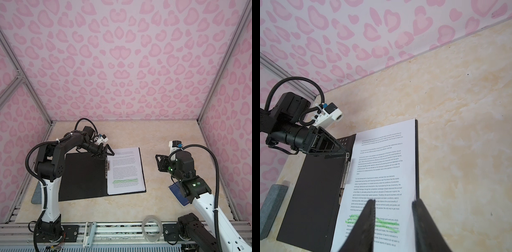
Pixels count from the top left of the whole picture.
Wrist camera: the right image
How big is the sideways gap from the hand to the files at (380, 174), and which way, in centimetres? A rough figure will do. Probably 3 centimetres to the left.
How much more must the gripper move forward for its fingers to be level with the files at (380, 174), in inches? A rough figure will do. 8 inches ahead.
